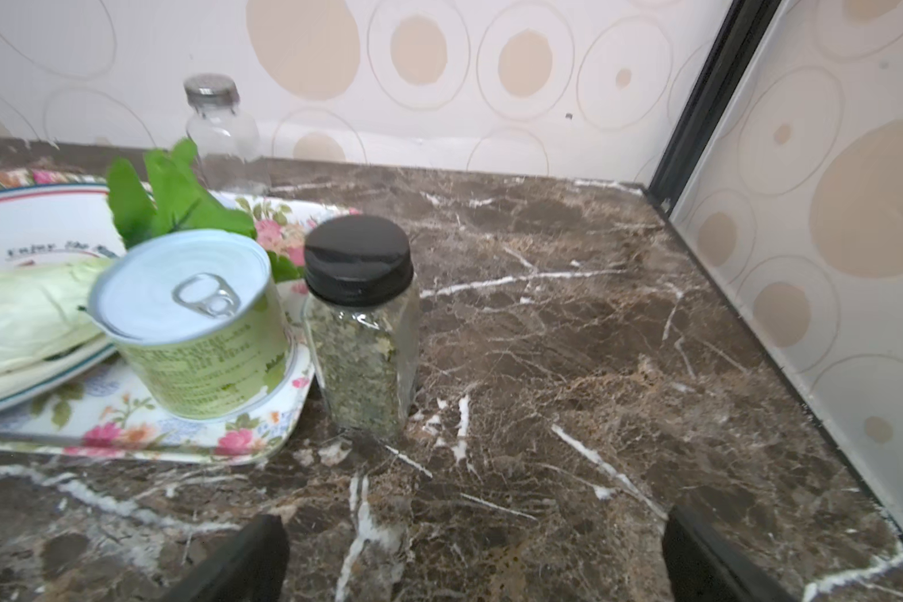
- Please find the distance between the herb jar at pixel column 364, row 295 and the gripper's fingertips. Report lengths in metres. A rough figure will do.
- roughly 0.09 m
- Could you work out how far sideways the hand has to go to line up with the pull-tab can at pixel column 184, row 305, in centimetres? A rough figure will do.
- It comes to 13 cm left.
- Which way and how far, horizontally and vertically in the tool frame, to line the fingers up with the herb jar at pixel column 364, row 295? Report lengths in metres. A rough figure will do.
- You'd move 0.04 m left and 0.03 m up.
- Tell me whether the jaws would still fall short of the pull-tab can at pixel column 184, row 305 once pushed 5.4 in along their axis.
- No
